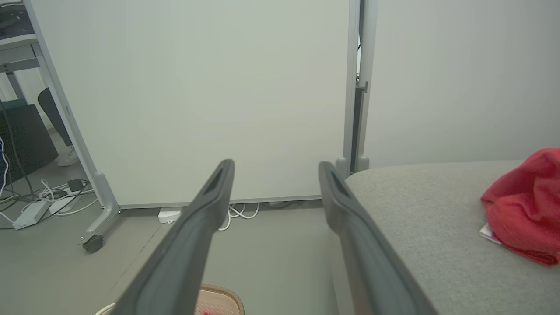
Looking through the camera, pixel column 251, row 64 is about 66.2 cm away.
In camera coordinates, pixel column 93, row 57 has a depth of 66.5 cm.
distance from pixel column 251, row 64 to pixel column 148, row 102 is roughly 37.6 cm
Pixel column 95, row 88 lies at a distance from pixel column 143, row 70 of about 19.4 cm.
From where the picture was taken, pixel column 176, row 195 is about 87.8 cm away.
